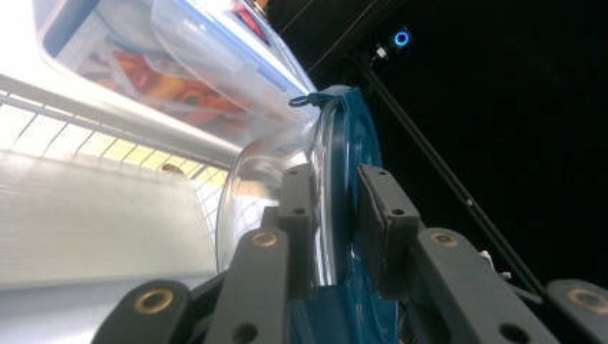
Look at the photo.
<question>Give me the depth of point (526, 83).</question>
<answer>105.3 centimetres</answer>
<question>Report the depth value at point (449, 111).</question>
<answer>117.9 centimetres</answer>
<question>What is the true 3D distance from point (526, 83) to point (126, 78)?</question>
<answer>126.3 centimetres</answer>
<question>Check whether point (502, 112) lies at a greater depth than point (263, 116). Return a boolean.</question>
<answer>True</answer>
